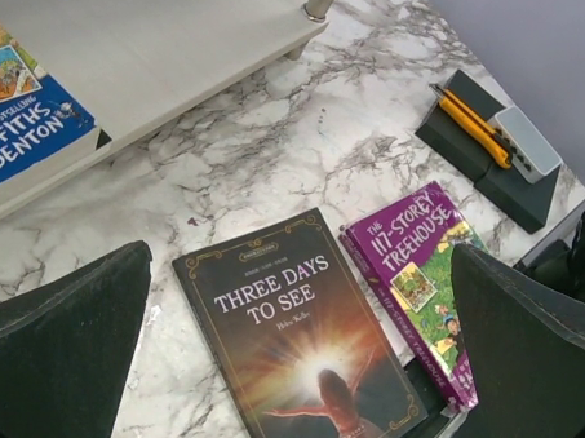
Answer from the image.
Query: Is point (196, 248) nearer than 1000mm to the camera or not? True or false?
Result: true
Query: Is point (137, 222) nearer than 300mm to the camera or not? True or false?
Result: false
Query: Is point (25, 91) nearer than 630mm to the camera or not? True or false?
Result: true
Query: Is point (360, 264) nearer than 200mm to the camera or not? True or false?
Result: false
